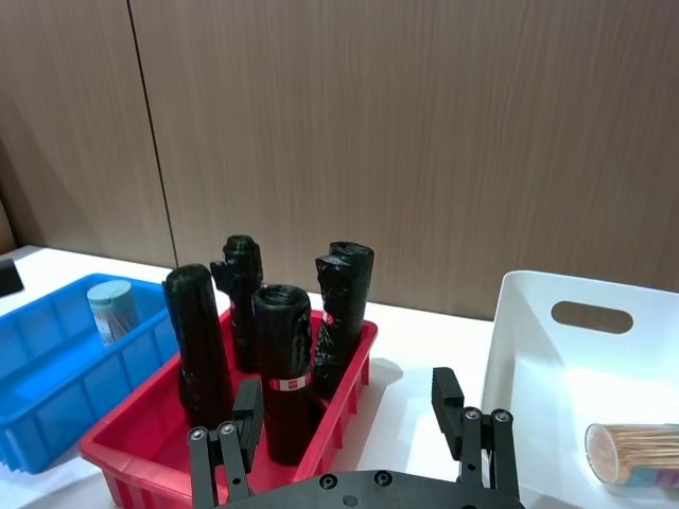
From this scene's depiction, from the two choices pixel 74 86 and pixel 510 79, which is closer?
pixel 510 79

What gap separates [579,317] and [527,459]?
0.238 meters

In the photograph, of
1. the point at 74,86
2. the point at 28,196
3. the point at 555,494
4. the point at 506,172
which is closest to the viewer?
the point at 555,494

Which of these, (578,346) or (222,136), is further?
(222,136)

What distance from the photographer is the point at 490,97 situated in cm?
48.2

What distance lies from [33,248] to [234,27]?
2.110ft

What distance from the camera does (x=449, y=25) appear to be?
1.539ft

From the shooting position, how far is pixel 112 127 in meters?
0.682

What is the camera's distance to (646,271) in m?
0.497

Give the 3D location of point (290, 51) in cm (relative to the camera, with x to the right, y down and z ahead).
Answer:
(-6.2, -26.5, 54.1)

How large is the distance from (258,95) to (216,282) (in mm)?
284

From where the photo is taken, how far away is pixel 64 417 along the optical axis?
1.245 feet

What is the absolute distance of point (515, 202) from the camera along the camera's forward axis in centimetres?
51.8

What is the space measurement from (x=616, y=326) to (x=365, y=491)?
0.546 m

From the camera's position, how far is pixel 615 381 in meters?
0.460

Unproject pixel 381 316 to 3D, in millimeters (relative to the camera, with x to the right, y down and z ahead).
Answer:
(64, 89, 610)

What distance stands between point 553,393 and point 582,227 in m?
0.201

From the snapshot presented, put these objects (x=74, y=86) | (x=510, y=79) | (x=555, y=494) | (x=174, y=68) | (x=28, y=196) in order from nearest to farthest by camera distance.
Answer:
1. (x=555, y=494)
2. (x=510, y=79)
3. (x=174, y=68)
4. (x=74, y=86)
5. (x=28, y=196)

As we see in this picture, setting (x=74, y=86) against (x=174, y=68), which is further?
(x=74, y=86)

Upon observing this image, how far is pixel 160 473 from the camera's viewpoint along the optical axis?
285mm

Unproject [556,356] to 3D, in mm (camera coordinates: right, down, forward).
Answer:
(257, 119, 487)

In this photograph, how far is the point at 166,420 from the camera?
390 mm

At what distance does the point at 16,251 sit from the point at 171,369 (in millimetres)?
678
